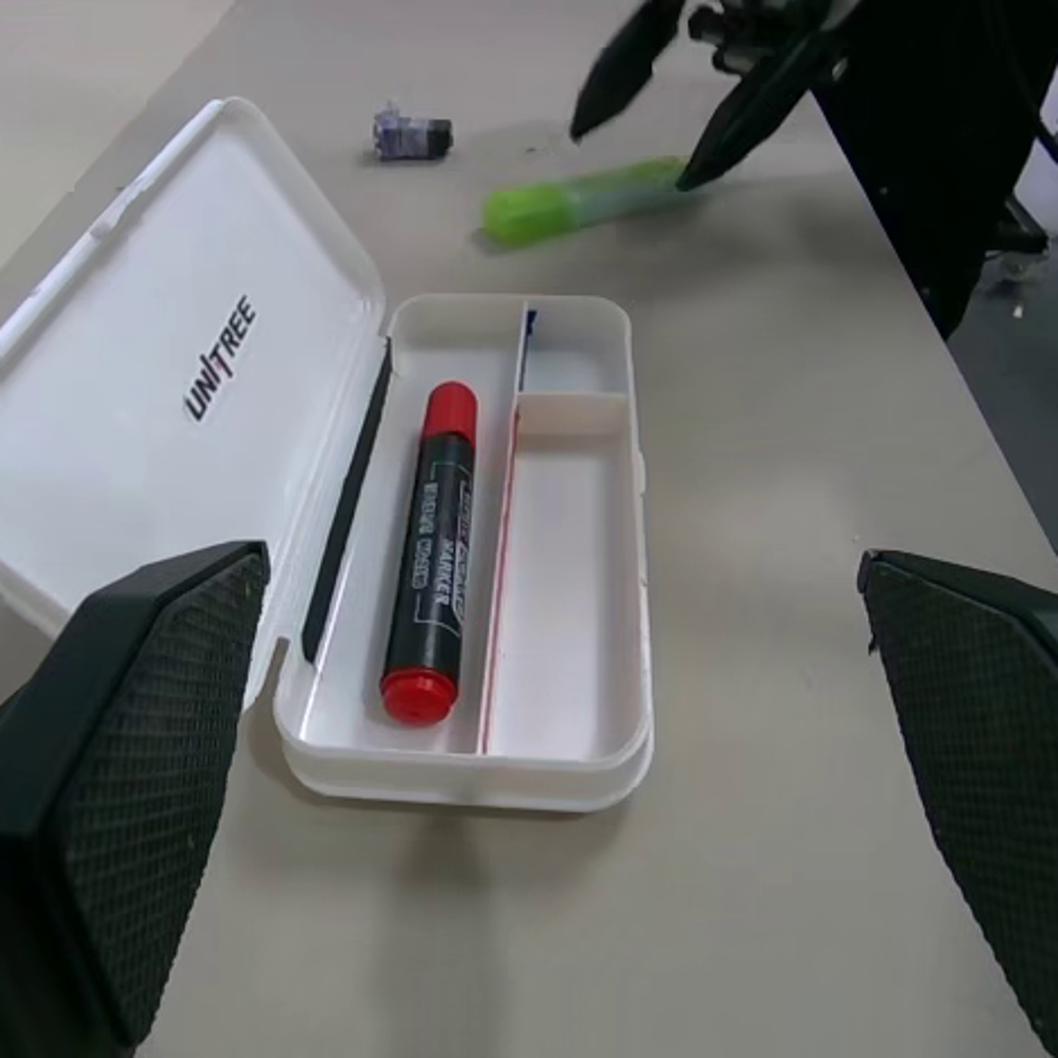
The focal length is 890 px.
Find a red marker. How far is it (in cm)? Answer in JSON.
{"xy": [425, 641], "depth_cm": 20.5}
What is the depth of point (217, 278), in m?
0.22
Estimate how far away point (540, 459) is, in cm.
26.5
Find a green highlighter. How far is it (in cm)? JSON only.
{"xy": [524, 213], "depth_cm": 34.8}
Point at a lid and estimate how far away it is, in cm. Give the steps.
Pixel: (159, 409)
Edge pixels: (43, 280), (319, 522)
Apparent size = √((319 − 43)² + (522 − 280)²) = 367 px
True size ≈ 8.7 cm
Depth = focal length × true size / apparent size = 890 × 8.7 / 367 = 21.1 cm
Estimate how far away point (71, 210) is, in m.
0.38
